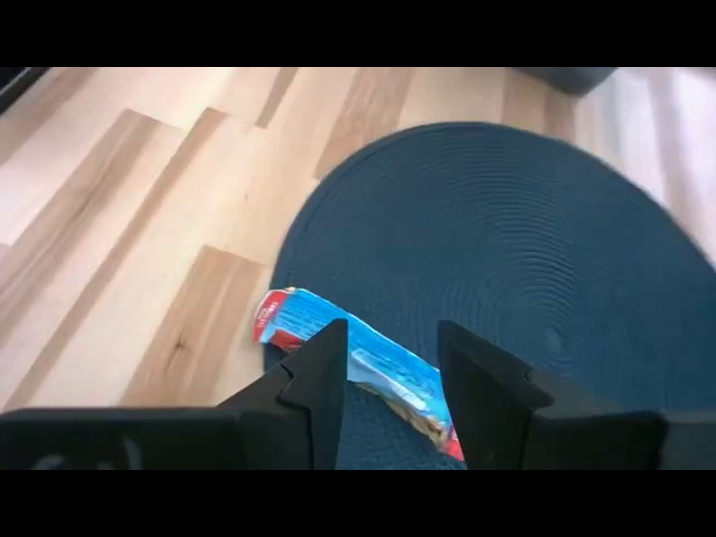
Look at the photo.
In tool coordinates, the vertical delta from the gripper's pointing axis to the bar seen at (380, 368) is 5.8 cm down.
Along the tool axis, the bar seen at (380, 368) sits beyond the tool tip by 6.4 cm.
